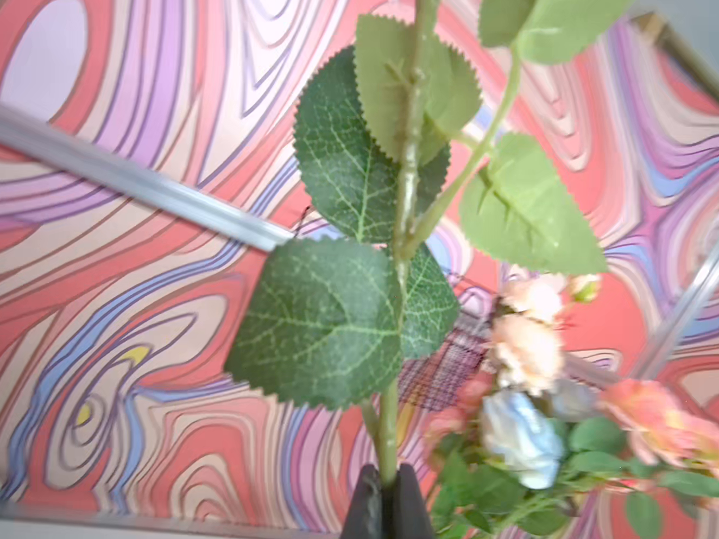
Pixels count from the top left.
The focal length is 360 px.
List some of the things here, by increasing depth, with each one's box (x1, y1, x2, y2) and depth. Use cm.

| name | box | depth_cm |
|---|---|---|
| white artificial flower | [479, 391, 564, 490] | 30.3 |
| white artificial flower | [491, 314, 564, 395] | 33.7 |
| white artificial flower | [500, 274, 567, 324] | 38.1 |

